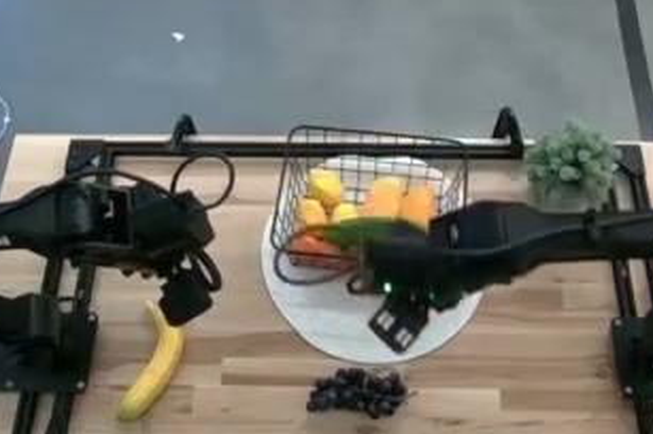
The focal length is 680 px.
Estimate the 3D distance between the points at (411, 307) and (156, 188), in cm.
36.5
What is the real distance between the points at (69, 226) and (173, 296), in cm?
19.1
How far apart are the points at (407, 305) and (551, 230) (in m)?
0.22
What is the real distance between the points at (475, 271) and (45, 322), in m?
0.60
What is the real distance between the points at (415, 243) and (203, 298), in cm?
29.8
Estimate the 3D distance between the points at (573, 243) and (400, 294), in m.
0.24
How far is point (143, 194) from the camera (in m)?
0.87
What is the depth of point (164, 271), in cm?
84.8
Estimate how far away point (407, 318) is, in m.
0.79
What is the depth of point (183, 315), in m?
0.84
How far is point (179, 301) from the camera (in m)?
0.84
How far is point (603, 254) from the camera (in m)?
0.66
